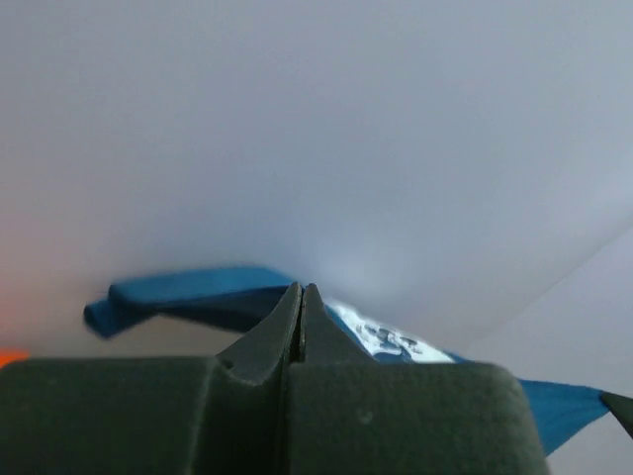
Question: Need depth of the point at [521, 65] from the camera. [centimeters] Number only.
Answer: 41.7

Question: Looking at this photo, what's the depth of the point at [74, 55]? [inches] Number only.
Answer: 10.4

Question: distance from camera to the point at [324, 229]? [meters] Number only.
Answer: 0.482

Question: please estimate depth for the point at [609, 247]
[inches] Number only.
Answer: 33.0

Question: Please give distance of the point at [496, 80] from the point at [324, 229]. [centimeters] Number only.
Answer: 25.3

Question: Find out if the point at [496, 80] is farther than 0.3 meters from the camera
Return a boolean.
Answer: true

